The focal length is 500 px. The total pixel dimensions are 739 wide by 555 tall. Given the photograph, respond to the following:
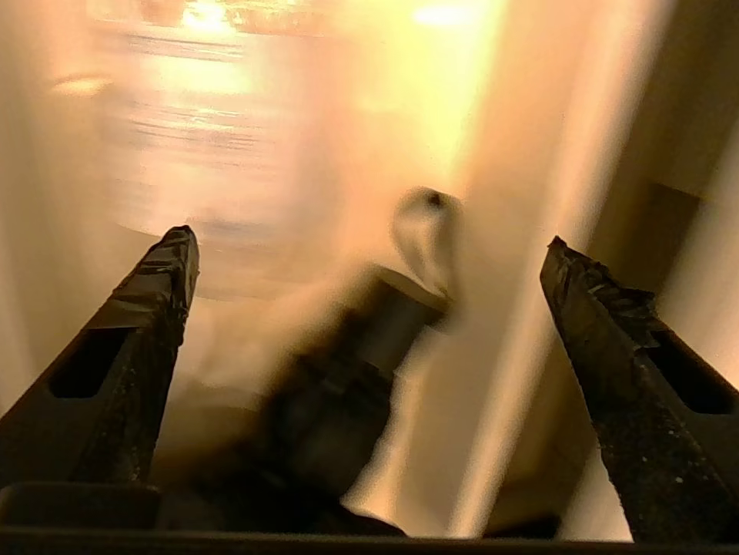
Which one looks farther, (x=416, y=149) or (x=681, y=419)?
(x=416, y=149)

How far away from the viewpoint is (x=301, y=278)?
23.5cm

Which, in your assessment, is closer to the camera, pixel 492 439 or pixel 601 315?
pixel 601 315

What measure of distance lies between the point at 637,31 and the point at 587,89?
0.068 ft

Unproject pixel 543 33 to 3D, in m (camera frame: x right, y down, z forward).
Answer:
(0.060, -0.085, 0.177)

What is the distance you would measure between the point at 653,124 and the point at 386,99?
9.7cm

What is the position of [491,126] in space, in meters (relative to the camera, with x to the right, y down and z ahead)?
(0.049, -0.061, 0.205)

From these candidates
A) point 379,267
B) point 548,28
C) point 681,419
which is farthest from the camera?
point 379,267

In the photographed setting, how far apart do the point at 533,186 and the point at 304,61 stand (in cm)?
9.8

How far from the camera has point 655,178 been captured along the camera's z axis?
170 mm

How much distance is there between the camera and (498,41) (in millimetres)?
196

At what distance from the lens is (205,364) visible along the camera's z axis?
240mm

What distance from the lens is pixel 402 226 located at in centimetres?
23.5

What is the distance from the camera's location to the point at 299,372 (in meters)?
0.235

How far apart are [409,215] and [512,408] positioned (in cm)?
9.6

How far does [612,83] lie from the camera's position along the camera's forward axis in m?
0.156

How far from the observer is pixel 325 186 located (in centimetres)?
21.6

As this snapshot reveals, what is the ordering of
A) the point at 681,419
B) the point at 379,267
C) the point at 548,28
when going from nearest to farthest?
the point at 681,419 → the point at 548,28 → the point at 379,267

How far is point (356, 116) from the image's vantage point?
0.206m

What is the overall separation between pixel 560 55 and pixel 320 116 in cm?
8.9

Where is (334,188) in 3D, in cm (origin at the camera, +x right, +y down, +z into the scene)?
(-1.6, -3.9, 21.8)

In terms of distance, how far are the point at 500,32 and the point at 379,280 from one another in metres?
0.115

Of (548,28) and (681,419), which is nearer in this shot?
(681,419)
